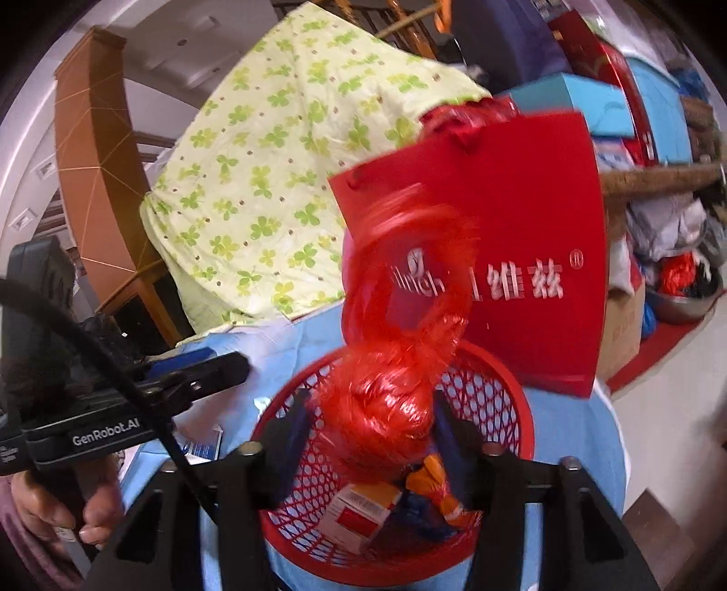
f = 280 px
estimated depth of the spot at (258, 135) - 0.90 metres
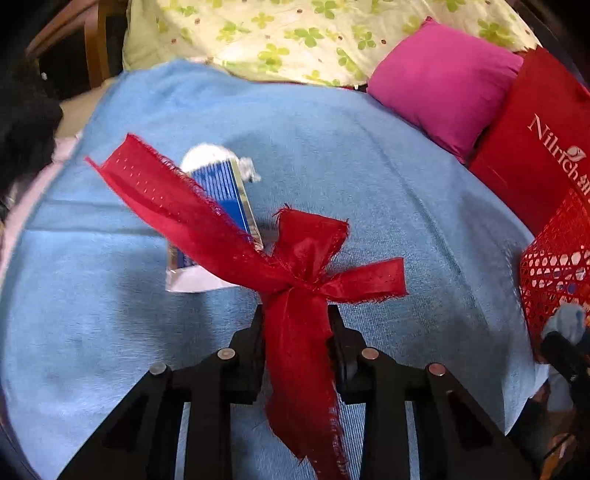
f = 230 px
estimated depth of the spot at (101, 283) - 0.13 metres
